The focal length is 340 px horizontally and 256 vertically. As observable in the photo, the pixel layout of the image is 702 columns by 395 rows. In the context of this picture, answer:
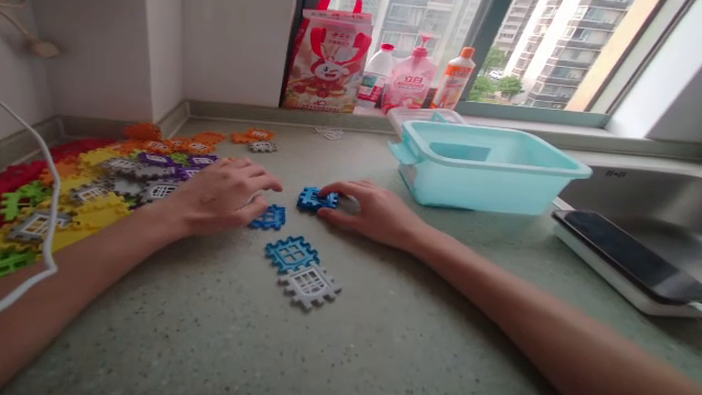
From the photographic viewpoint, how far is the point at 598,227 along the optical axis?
0.526 m

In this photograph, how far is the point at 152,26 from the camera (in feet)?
1.368

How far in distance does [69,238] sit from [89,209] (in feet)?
0.159

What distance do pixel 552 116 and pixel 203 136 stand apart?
992 millimetres

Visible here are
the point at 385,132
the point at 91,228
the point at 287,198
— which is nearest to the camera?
the point at 91,228

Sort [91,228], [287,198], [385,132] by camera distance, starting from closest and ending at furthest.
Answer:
[91,228]
[287,198]
[385,132]

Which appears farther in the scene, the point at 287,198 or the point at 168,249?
the point at 287,198

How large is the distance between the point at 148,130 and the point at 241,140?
6.76 inches

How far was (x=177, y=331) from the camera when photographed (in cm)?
33.5

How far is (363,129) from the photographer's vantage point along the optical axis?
78.7 centimetres

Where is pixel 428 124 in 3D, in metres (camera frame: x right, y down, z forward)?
(0.137, -0.168, 0.596)

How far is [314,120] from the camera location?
0.779 meters

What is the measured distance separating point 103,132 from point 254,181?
367 mm

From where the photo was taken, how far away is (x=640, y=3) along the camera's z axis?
2.782ft

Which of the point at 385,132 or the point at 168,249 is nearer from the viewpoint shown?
the point at 168,249

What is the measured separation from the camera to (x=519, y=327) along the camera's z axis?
1.245 feet

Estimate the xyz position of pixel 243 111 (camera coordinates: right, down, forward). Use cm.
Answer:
(-25.0, -26.0, 74.1)

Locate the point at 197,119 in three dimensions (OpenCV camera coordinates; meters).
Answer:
(-0.331, -0.214, 0.672)

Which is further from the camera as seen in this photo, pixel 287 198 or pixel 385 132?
pixel 385 132

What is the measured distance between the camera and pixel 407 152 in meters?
0.551

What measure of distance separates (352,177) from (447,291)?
258 mm

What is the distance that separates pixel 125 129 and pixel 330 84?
1.385 feet

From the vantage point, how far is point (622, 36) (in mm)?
939
